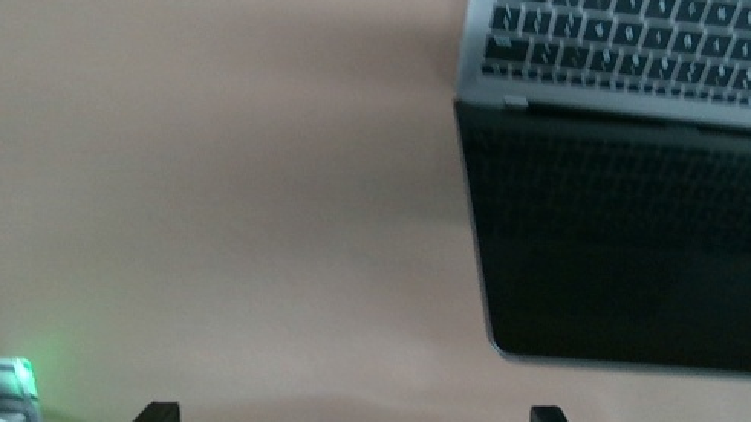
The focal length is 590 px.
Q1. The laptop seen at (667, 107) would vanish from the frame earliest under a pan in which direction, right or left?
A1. left

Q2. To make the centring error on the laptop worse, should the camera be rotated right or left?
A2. left

